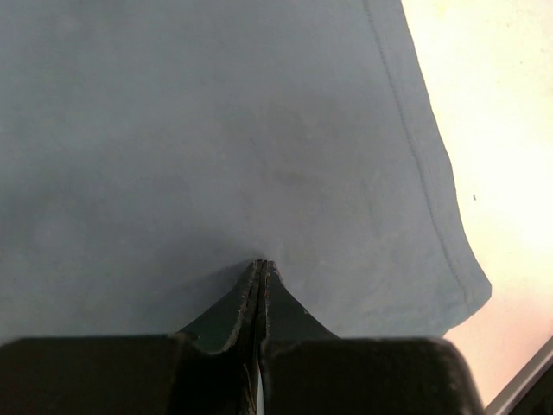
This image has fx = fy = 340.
Query: Depth reading at pixel x=349, y=129 (cm)? A rough figure will do. Tell me briefly.
Result: Roughly 17 centimetres from the viewpoint.
Query: Depth reading at pixel x=49, y=150 (cm)? A rough figure will do. Tell me briefly.
Result: Roughly 11 centimetres from the viewpoint.
Query: Depth reading at pixel x=10, y=164 (cm)? A rough figure will do. Tell me briefly.
Result: Roughly 11 centimetres from the viewpoint.
Query: Depth reading at pixel x=322, y=269 (cm)? A rough figure will do. Tell me briefly.
Result: Roughly 17 centimetres from the viewpoint.
